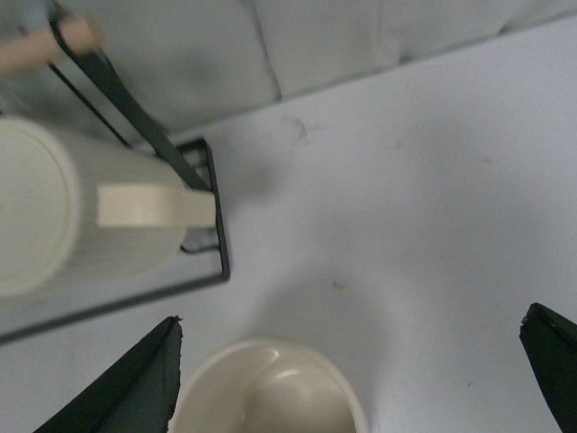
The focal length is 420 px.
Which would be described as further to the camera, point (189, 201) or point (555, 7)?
point (555, 7)

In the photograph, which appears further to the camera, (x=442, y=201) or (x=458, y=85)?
(x=458, y=85)

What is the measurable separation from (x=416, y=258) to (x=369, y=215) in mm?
47

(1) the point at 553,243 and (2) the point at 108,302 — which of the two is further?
(2) the point at 108,302

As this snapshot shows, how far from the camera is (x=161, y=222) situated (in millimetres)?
177

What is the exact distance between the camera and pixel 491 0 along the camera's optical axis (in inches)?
12.00

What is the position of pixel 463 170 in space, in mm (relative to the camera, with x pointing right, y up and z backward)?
(131, 35, -309)

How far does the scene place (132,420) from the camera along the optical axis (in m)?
0.08

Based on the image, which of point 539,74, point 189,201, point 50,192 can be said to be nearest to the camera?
point 50,192

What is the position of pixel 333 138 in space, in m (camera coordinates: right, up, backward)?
(0.037, 0.064, -0.345)

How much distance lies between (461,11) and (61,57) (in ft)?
0.89

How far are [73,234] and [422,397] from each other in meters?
0.21

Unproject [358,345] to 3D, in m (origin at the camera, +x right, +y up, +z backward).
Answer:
(0.046, -0.085, -0.272)

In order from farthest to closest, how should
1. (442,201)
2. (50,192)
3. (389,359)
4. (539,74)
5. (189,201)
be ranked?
(539,74) → (442,201) → (389,359) → (189,201) → (50,192)

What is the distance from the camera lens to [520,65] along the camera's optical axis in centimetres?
33.7

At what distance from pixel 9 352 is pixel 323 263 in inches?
9.98

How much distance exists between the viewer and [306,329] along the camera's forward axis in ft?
0.93

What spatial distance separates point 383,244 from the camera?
298 millimetres

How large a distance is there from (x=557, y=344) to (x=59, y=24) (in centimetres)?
21.5

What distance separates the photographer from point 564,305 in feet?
0.84

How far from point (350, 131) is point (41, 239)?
24.3cm

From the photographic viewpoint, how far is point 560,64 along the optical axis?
330mm

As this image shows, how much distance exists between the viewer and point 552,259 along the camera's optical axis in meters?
0.27
